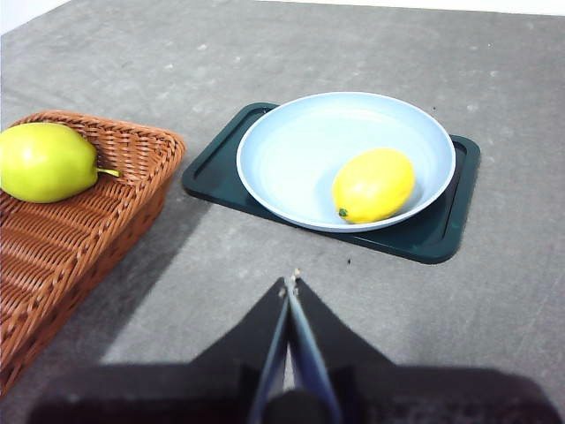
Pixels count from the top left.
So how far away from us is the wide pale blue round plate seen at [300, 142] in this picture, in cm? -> roughly 41.3 cm
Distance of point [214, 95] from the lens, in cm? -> roughly 52.1 cm
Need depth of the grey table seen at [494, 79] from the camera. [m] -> roughly 0.480 m
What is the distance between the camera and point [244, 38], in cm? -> roughly 63.5 cm
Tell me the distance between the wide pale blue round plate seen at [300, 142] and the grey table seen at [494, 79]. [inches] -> roughly 10.2 in
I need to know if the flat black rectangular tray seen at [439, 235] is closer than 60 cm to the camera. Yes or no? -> yes
